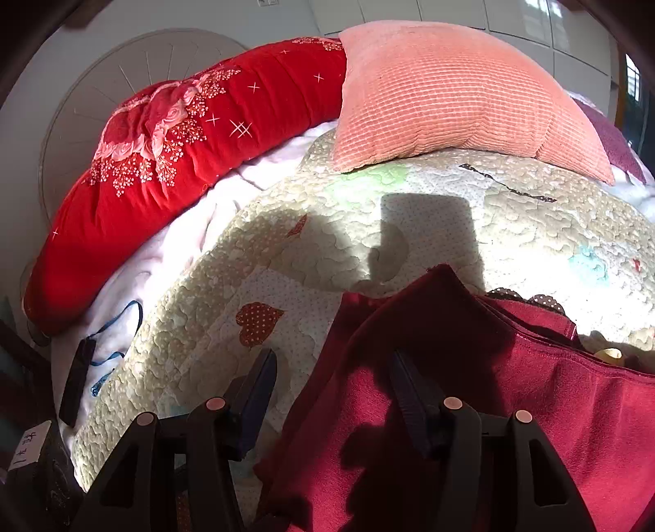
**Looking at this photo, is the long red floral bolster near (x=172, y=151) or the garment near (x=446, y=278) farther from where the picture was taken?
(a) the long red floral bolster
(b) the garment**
(a) the long red floral bolster

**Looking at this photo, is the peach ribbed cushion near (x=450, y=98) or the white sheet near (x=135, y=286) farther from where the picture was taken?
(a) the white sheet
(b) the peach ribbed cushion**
(a) the white sheet

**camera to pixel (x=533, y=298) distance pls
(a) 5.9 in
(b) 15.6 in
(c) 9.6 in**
(a) 5.9 in

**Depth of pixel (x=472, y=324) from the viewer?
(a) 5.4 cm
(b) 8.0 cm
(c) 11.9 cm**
(c) 11.9 cm

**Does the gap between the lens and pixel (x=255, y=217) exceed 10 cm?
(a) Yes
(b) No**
(a) Yes

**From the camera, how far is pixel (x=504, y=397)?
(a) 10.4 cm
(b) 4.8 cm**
(a) 10.4 cm

